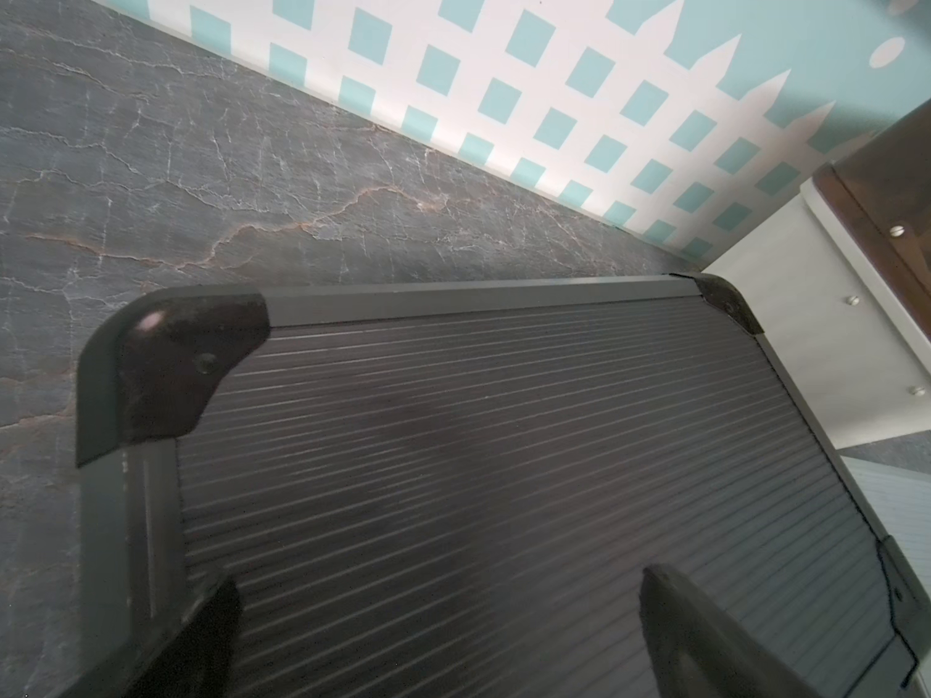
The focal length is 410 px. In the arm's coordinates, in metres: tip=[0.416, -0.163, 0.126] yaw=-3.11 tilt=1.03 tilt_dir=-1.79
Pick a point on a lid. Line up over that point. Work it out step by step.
Lid: at (926, 193)
Going straight down, the gripper lands at: (409, 595)
Error right in the image ~ 0.312 m
Error up in the image ~ 0.205 m
Image right, in the arm's axes = (cos(yaw), sin(yaw)) = (cos(-3.11), sin(-3.11)) = (-1.000, -0.032)
Image up, in the arm's axes = (-sin(yaw), cos(yaw)) = (0.032, -1.000)
Move = error right * image right + error up * image up = 0.312 * (-1.000, -0.032) + 0.205 * (0.032, -1.000) = (-0.305, -0.215) m
New position = tip + move = (0.416, -0.163) + (-0.305, -0.215) = (0.111, -0.378) m
Distance to move = sqrt((-0.305)**2 + (-0.215)**2) = 0.373 m
Lined up already (within 0.02 m)? 0.373 >= 0.02, so no
